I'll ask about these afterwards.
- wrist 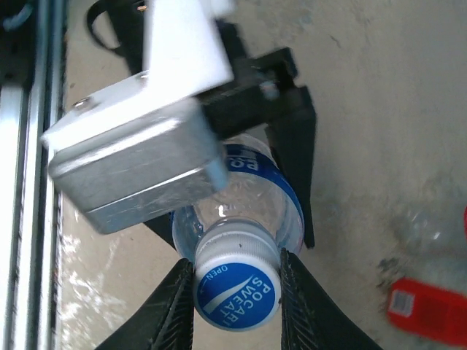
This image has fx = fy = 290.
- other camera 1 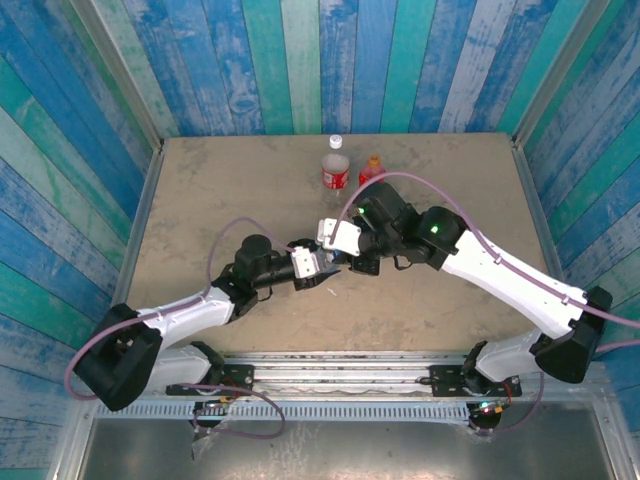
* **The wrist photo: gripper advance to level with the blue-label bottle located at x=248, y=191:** 4 cm.
